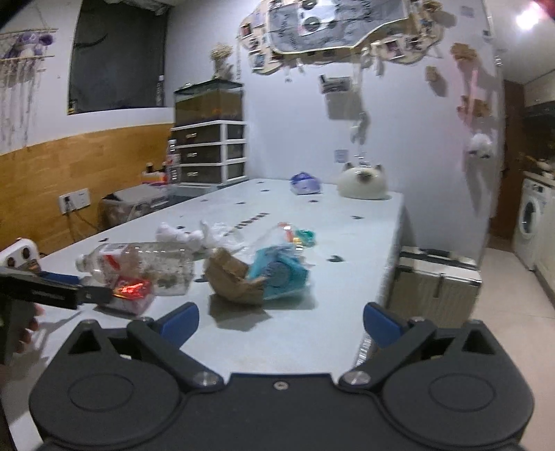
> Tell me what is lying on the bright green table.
The table is white, not green, and it has a clear plastic bottle and crumpled brown and blue items on it.
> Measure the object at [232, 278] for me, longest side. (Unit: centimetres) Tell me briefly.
It's about 8.5 cm long.
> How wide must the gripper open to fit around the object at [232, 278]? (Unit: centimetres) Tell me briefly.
5.3 cm wide.
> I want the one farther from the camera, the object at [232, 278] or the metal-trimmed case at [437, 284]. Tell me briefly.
Probably the metal-trimmed case.
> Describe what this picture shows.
A black gripper with blue-tipped jaws is held over a white table scattered with clear plastic, crumpled brown and blue items and other clutter, in a room with decorations hanging on a white wall.
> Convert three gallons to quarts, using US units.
12 quarts
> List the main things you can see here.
A black and blue gripper, a white table, a clear plastic bottle, crumpled brown and blue items, a small drawer unit, a metal-trimmed case, a front-loading washing machine and wall decorations.
